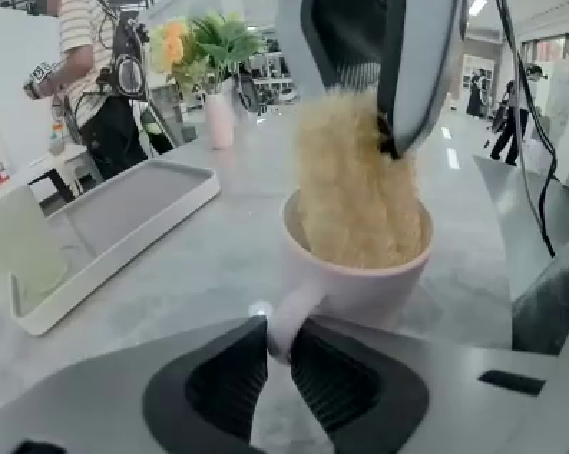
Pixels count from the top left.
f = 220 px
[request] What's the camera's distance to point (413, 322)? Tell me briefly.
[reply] The depth is 5.7in.
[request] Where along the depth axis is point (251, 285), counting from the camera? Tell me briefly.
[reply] Estimated at 7.2in.
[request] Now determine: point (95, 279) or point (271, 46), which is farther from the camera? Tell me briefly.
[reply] The farther one is point (271, 46).
